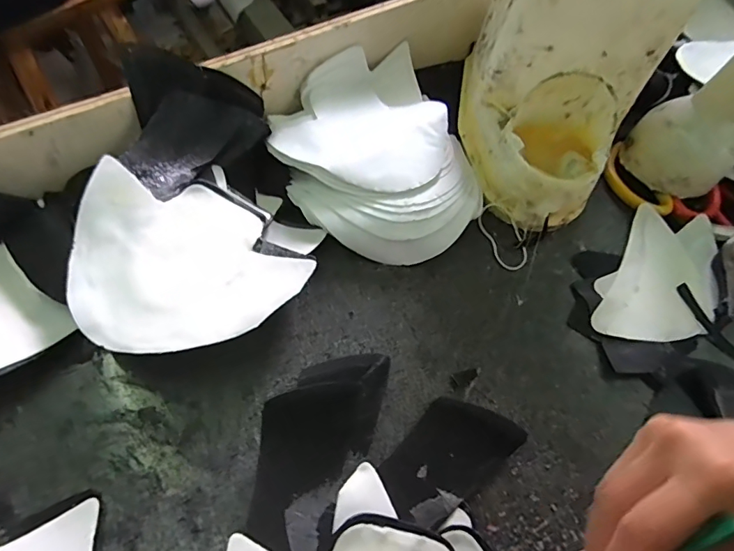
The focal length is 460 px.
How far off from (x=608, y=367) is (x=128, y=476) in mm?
355

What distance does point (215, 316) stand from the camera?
0.311m

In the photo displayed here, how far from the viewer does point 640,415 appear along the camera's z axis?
14.05 inches

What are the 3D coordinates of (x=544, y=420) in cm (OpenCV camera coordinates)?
(12.8, 10.6, 34.6)

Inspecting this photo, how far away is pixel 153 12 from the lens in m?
1.609

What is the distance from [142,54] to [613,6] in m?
0.368

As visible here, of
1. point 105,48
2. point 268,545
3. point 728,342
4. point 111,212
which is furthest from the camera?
point 105,48

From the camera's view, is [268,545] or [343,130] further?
[343,130]

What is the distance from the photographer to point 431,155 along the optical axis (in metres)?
0.412

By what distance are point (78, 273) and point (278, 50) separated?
0.841 ft

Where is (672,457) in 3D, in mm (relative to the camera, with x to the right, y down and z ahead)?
(135, 81, 217)

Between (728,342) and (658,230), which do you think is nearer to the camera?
(728,342)

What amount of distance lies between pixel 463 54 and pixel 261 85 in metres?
0.266

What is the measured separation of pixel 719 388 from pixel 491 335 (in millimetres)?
173

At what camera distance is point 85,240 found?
1.053 feet

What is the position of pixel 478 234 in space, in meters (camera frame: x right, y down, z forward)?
(0.099, -0.036, 0.422)

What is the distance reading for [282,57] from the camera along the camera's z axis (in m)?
0.417

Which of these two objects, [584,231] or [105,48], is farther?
[105,48]

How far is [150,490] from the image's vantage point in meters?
0.287

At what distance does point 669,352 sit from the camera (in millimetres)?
382

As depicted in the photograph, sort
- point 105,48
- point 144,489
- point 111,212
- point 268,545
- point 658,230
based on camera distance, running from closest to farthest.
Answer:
1. point 268,545
2. point 144,489
3. point 111,212
4. point 658,230
5. point 105,48

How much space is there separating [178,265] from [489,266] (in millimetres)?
255

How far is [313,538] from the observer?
0.263 m
